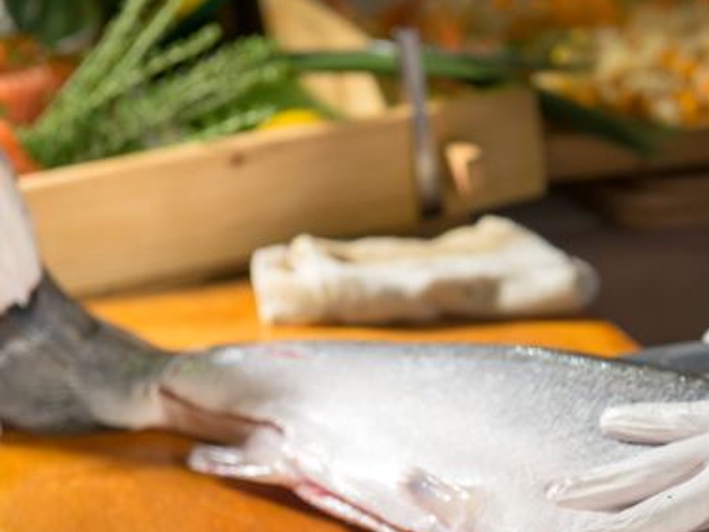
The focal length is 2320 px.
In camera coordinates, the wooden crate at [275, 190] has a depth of 147.7 cm.
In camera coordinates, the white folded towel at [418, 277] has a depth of 139.5 cm.
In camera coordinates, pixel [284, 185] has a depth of 147.8 cm.
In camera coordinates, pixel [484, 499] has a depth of 114.6 cm.
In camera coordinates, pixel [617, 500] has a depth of 110.4 cm.
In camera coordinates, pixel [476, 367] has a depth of 119.7 cm.
